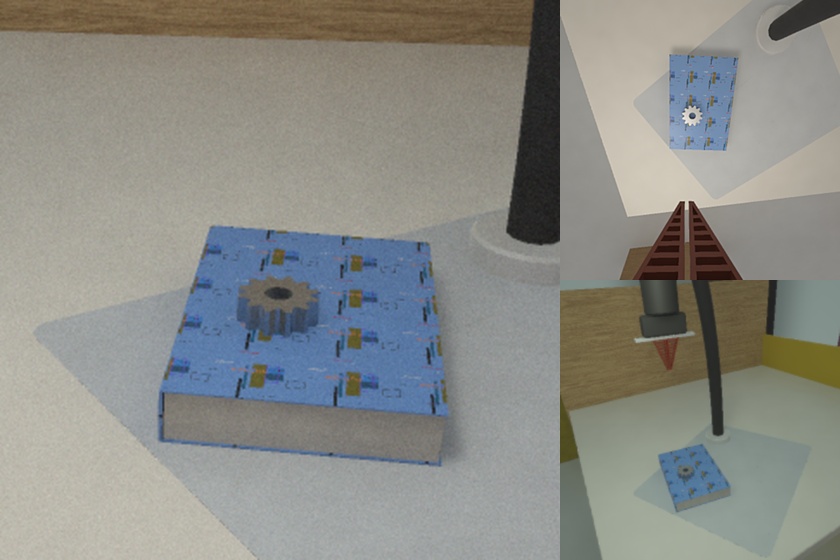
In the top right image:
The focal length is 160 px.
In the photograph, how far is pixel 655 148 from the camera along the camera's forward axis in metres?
0.447

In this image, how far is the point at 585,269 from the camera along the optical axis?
1513 mm

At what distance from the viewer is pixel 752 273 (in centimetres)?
170.0

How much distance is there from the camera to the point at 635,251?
4.712ft

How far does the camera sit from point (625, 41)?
36.0 centimetres

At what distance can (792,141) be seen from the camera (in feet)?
1.558

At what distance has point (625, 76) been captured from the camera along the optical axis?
1.253ft

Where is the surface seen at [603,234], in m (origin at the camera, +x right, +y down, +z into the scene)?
(-0.877, 0.848, 1.389)

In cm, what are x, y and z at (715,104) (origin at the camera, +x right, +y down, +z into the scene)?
(3.4, -8.2, 39.2)

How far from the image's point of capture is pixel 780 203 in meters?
1.429

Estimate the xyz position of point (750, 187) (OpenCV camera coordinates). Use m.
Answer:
(0.153, 0.149, 0.515)

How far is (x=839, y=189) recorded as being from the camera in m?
0.544
